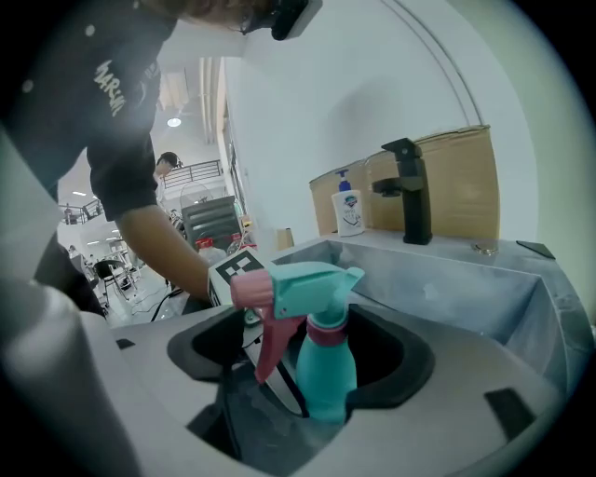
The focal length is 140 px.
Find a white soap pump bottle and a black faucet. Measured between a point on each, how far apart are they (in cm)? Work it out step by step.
White soap pump bottle: pixel (346, 201), depth: about 33.9 cm
Black faucet: pixel (411, 184), depth: about 14.4 cm
Difference across the image: about 2.8 cm
Depth difference = 33.9 - 14.4 = 19.5 cm
Total distance = sqrt(difference across the image^2 + depth difference^2) = sqrt(2.8^2 + 19.5^2) = 19.7 cm
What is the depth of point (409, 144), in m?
0.156
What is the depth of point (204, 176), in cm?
465.3
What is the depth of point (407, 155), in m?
0.176
